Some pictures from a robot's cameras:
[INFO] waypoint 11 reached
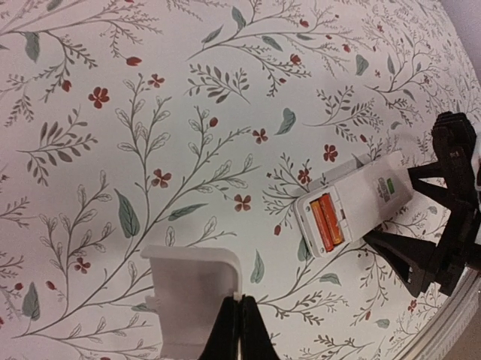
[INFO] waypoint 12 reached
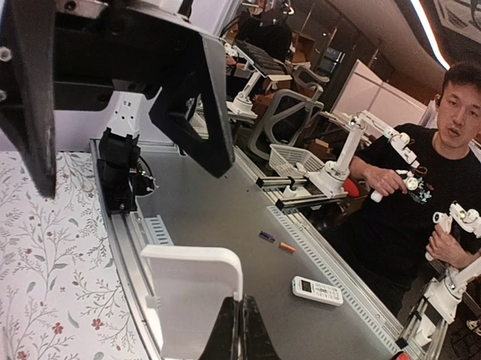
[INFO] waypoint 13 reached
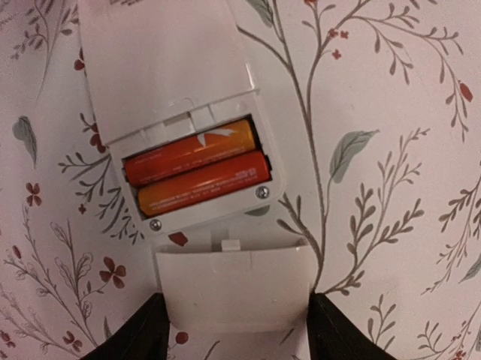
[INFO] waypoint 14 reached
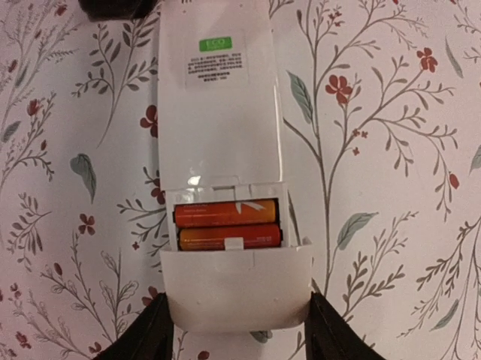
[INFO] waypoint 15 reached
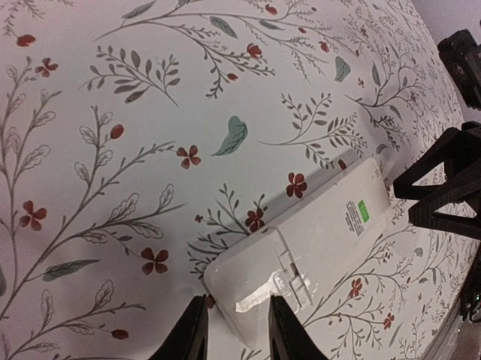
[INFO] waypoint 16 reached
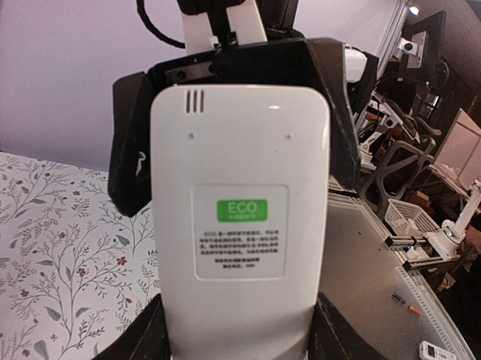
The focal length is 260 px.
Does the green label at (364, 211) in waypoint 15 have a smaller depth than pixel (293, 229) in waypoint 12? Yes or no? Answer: yes
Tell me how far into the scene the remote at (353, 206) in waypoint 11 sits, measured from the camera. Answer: approx. 20.3 cm
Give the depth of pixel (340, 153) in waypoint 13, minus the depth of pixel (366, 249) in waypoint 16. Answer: -58.0 cm
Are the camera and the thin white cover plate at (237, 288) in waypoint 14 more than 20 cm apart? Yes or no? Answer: no
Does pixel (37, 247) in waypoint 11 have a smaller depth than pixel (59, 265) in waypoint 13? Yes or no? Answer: no
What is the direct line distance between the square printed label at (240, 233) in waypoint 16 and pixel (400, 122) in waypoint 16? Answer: approx. 73.8 cm
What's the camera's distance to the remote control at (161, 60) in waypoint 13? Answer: approx. 7.3 cm
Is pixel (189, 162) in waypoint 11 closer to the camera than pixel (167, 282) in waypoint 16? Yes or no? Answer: no
